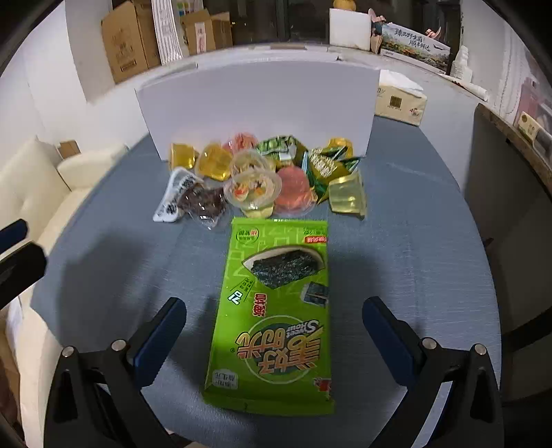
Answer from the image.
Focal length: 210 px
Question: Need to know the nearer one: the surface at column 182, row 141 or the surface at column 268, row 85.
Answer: surface at column 268, row 85

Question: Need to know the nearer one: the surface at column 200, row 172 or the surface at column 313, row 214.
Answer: surface at column 313, row 214

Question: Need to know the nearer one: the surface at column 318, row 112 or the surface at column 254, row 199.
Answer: surface at column 254, row 199

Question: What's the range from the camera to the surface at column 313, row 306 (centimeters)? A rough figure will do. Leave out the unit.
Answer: 12

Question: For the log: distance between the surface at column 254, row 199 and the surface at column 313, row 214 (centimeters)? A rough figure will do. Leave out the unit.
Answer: 6

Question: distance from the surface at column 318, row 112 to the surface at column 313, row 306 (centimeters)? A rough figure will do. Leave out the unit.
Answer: 19

